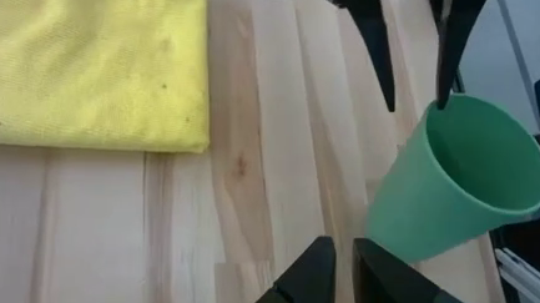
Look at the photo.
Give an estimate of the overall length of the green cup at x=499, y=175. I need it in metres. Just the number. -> 0.112
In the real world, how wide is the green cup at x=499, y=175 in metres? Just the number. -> 0.075
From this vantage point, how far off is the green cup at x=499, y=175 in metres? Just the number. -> 0.264
